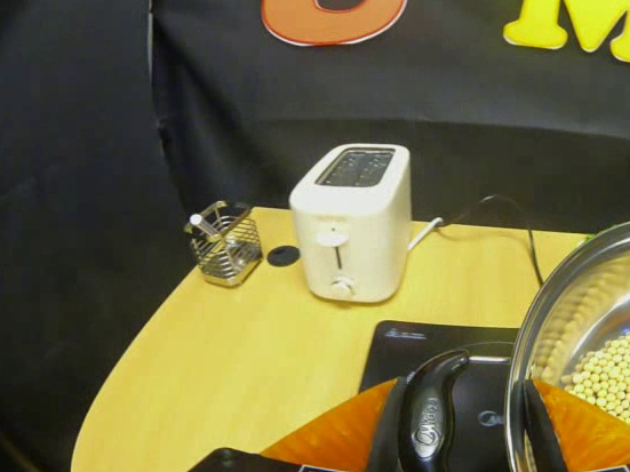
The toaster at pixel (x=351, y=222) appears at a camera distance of 0.387m.
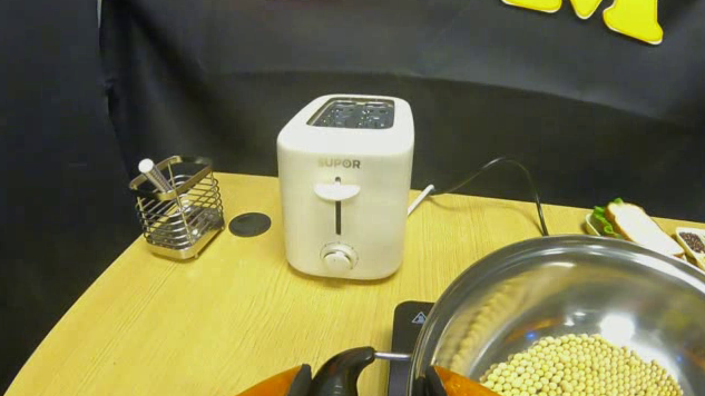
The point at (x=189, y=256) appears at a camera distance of 0.346m.
